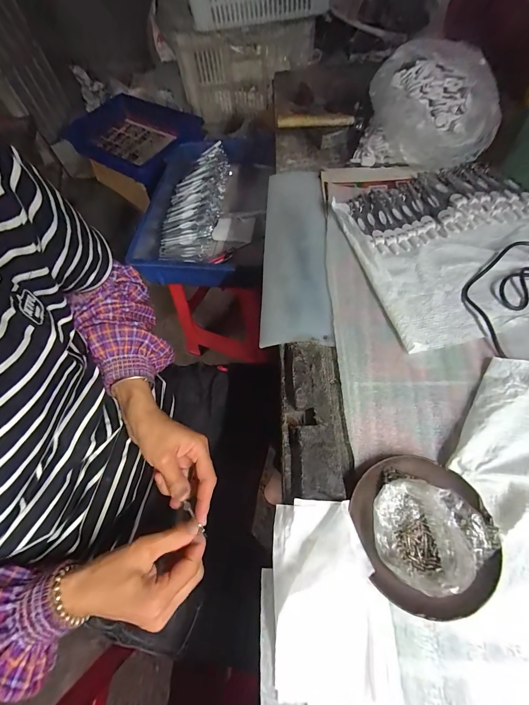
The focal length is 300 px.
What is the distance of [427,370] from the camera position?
0.342 meters

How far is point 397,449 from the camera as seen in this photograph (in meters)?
0.304

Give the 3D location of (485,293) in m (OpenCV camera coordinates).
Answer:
(0.281, -0.076, 0.381)

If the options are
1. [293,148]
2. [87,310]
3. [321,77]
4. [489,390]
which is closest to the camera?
[489,390]

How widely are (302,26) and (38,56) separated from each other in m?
1.703

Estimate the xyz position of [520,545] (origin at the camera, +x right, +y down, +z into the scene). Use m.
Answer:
(0.214, 0.161, 0.251)

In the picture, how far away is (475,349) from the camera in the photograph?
0.347 metres

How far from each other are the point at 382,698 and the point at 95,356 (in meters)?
0.400

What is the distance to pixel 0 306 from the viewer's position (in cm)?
20.9

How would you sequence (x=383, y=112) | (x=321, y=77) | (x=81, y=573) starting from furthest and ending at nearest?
(x=321, y=77)
(x=383, y=112)
(x=81, y=573)

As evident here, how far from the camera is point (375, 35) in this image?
106.5cm

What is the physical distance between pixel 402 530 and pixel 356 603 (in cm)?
6.8

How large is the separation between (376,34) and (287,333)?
1.349 meters

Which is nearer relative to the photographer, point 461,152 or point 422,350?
point 422,350

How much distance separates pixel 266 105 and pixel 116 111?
1.883 feet

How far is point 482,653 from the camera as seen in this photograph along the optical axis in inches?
9.04

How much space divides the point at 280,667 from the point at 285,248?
0.472 m

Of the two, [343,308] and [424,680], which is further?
[343,308]

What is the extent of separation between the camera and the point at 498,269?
0.391 m

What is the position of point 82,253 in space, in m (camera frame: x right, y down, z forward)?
(-0.178, -0.096, 0.293)

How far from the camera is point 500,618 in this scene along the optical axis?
9.21 inches

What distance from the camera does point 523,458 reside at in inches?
11.28

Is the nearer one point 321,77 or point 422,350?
point 422,350
